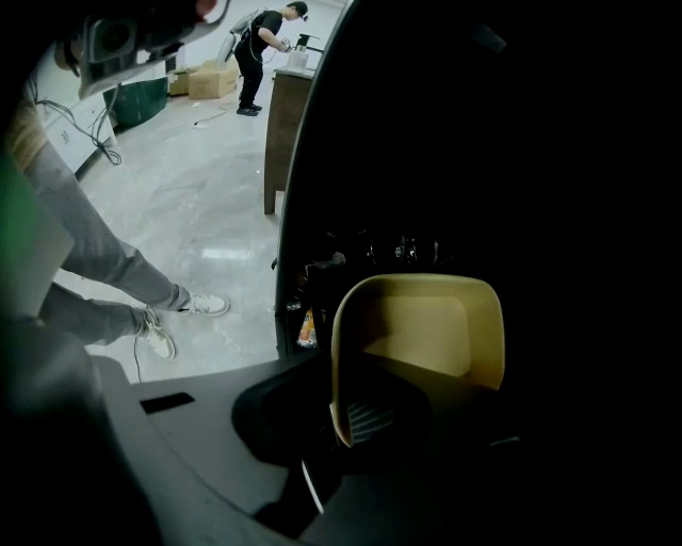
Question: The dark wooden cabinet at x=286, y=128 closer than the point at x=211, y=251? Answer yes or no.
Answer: yes

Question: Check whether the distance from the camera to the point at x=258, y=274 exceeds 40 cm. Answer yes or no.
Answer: yes

